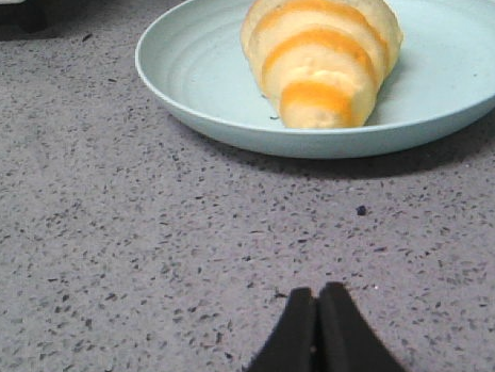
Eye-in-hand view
Input: How far does the arm still need to advance before the fingertips are even with the pale green plate @ (455,55), in centimetres?
Output: 20.4
Input: Please give the horizontal and the vertical move that line up the jaws with the pale green plate @ (455,55). Use centimetres. Positive means left and up.
Output: [-7.8, 3.4]
Input: need the TCP aimed at the bread @ (318,49), camera frame up or down?
Output: up
